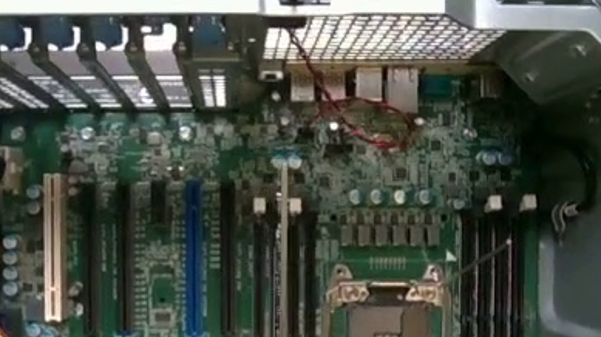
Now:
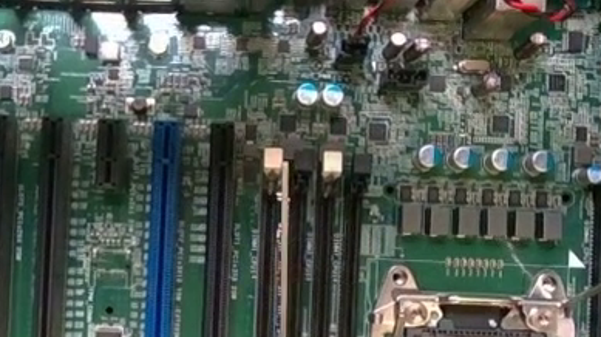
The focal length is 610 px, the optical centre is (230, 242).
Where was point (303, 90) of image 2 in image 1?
[276, 159]
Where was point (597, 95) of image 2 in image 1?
[461, 151]
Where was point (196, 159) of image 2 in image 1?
[212, 204]
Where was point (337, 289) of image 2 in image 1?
[303, 281]
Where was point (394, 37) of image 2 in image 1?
[331, 125]
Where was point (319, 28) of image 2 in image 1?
[284, 121]
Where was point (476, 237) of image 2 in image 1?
[388, 244]
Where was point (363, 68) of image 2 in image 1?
[314, 142]
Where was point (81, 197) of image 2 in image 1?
[141, 230]
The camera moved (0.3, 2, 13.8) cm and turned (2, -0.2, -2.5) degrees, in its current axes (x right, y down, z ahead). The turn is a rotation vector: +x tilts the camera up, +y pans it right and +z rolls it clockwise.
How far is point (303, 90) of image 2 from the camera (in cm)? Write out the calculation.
Match in image 1: (276, 159)
Lens distortion: small
With the camera's turn undone = (276, 159) rotated by (-2, 0.2, 2.5) degrees = (281, 183)
Disparity in y = 183 - 90 = 93 px
Pixels from centre = 183 - 242 = -59 px
Depth = (focal length * move down - pixels from centre * move ahead) / disparity = (610 * 2 - (-59) * 13.8) / 93 = (1220 - (-814.2)) / 93 = 2034.2 / 93 = 21.9 cm
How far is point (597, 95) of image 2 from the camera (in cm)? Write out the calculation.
Match in image 1: (461, 151)
Lens distortion: small
With the camera's turn undone = (461, 151) rotated by (-2, 0.2, 2.5) degrees = (466, 183)
Disparity in x = 466 - 597 = -131 px
Pixels from centre = 466 - 230 = 236 px
Depth = (focal length * move right - pixels from centre * move ahead) / disparity = (610 * 0.3 - 236 * 13.8) / (-131) = (183 - 3256.8) / (-131) = -3073.8 / (-131) = 23.5 cm
